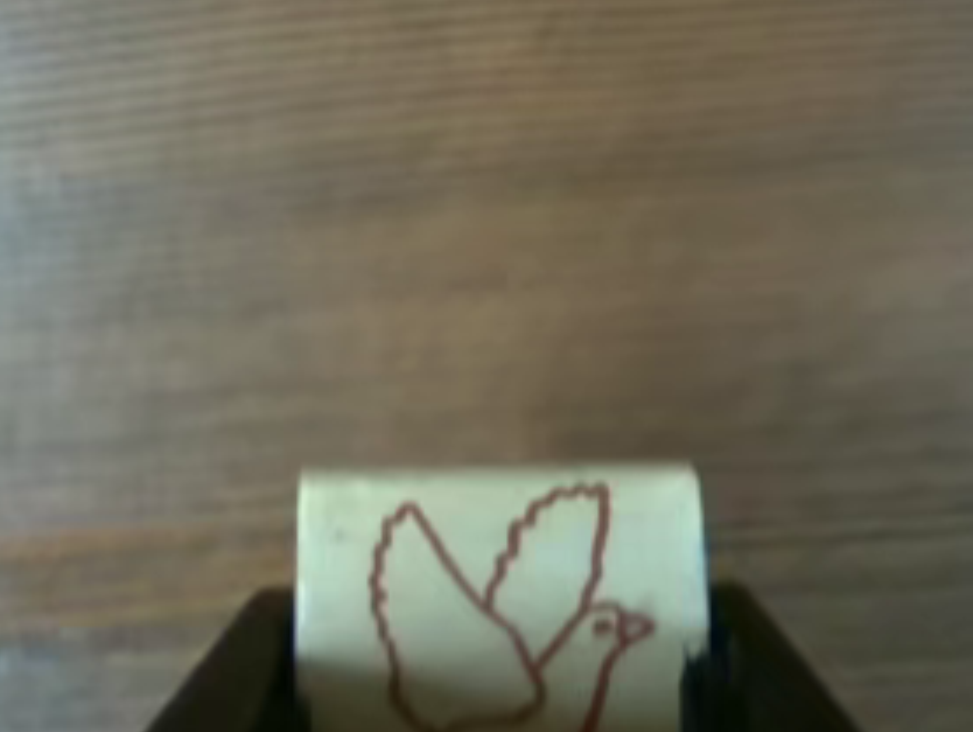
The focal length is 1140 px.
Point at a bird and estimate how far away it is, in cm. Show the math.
Location: (519, 639)
Opposite edges: (382, 648), (607, 685)
Span in pixels = sqrt((607 - 382)^2 + (685 - 648)^2) = 228 px
Physical span ≈ 1.7 cm
Depth = focal length * physical span / span in pixels = 1140 * 1.7 / 228 = 8.5 cm
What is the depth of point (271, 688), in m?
0.076
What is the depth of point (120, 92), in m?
0.144
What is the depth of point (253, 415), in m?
0.149
